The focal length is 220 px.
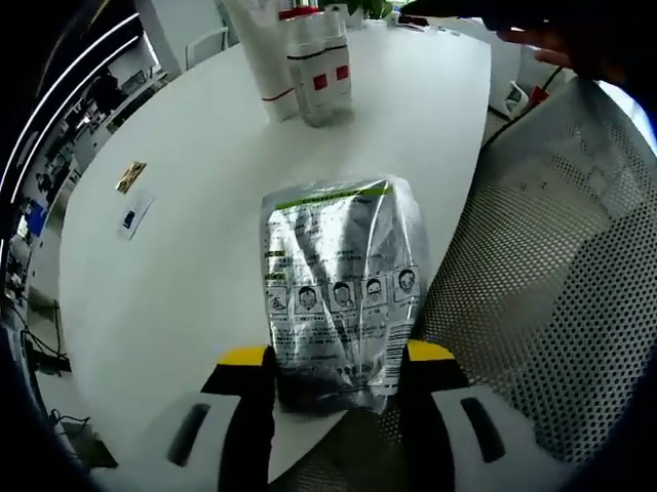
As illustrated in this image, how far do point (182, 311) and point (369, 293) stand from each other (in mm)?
144

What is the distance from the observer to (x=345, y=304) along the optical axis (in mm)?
115

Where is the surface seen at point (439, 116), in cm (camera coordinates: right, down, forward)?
(12.9, -15.6, 20.5)

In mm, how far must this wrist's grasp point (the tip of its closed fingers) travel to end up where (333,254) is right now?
45

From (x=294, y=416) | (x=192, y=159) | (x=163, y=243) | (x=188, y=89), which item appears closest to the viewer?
(x=294, y=416)

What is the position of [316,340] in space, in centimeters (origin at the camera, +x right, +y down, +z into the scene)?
(-0.9, 5.3, 11.2)

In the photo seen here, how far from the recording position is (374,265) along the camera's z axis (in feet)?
0.395

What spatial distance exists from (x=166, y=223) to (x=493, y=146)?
0.361 m

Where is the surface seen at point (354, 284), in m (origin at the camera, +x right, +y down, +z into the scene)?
(0.012, 0.022, 0.119)

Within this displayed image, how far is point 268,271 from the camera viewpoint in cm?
13.6

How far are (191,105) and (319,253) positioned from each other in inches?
17.88

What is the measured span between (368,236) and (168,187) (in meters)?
0.240

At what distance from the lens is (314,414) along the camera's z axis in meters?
0.101

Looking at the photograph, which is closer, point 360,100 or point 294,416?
point 294,416

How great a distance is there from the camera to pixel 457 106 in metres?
0.217

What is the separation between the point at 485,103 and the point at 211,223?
16.10 inches

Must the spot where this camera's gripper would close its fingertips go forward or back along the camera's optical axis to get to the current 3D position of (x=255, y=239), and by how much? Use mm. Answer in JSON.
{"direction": "forward", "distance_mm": 32}

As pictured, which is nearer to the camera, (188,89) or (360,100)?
(360,100)

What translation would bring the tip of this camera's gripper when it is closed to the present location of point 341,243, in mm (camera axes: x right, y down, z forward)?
(7, -52, 3)

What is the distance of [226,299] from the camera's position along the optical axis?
0.139 m

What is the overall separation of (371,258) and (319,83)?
165 mm

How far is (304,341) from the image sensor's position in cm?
11.2

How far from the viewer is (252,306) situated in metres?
0.136

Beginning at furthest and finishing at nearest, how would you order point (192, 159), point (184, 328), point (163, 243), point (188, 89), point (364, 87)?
point (188, 89) > point (364, 87) > point (192, 159) > point (163, 243) > point (184, 328)

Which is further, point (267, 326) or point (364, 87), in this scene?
point (364, 87)

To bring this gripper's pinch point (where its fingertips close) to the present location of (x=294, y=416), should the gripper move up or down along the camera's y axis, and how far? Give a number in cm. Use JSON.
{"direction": "down", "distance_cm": 5.6}

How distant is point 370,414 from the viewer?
9.8 centimetres
